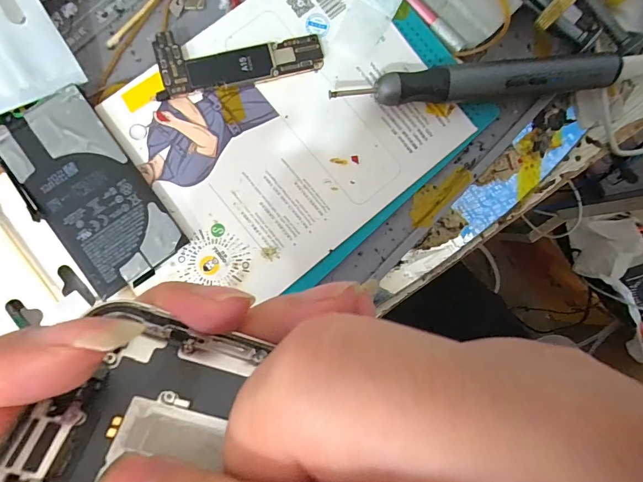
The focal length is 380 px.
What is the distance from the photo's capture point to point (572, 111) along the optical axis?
207 millimetres

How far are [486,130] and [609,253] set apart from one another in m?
0.607

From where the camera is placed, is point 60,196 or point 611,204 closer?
point 60,196

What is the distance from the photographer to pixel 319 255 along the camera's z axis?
6.94 inches

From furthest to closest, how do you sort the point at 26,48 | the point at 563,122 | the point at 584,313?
the point at 584,313 → the point at 563,122 → the point at 26,48

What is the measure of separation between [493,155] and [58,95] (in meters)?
0.208

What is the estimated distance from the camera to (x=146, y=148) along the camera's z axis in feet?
0.574

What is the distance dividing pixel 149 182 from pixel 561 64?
0.654ft

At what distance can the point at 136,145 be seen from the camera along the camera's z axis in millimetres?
173

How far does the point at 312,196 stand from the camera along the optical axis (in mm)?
178

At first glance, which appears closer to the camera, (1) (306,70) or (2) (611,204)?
(1) (306,70)

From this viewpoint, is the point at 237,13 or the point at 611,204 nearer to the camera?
the point at 237,13

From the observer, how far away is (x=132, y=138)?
174 millimetres

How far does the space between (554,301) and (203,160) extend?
912mm

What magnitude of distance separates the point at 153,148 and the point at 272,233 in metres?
0.068

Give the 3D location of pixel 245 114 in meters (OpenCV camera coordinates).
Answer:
(-0.036, -0.060, 0.181)

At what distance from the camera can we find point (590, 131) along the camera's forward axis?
21.1 cm

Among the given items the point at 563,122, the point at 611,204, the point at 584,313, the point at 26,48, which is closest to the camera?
the point at 26,48

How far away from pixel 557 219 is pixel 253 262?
0.520 meters

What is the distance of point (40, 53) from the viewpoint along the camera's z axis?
0.538 feet

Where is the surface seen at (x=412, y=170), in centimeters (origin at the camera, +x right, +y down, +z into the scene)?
(4.4, -3.5, 18.4)

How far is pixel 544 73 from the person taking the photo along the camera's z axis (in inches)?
7.01

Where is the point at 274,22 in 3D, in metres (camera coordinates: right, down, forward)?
(-0.023, -0.106, 0.183)
